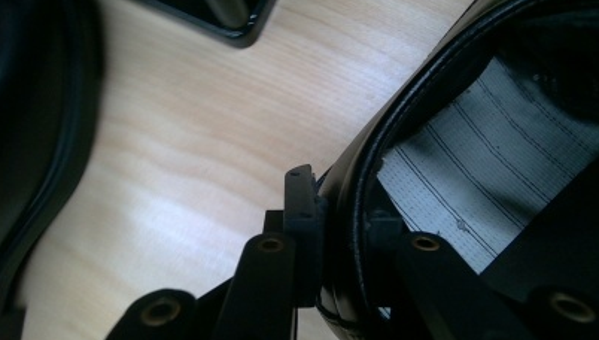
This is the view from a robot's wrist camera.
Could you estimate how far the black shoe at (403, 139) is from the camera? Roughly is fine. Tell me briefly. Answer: The distance between the lens and the black shoe at (403, 139) is 170 millimeters.
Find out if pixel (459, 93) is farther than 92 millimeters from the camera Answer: yep
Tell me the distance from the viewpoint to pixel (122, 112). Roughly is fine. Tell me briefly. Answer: In camera coordinates, pixel (122, 112) has a depth of 194 millimeters.
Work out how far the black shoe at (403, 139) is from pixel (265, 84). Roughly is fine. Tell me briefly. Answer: The direct distance between the black shoe at (403, 139) and pixel (265, 84) works out to 82 millimeters.
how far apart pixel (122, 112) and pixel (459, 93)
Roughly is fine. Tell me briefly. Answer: Pixel (122, 112) and pixel (459, 93) sit about 191 millimeters from each other.
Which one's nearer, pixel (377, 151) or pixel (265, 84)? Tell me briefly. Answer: Looking at pixel (377, 151) and pixel (265, 84), the camera sits closer to pixel (377, 151).
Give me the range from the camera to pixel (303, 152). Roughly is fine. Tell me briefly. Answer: Along the camera's viewing axis, pixel (303, 152) is 180 millimeters out.
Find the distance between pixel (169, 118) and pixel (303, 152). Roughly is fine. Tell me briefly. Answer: distance from pixel (169, 118) to pixel (303, 152) is roughly 82 millimeters
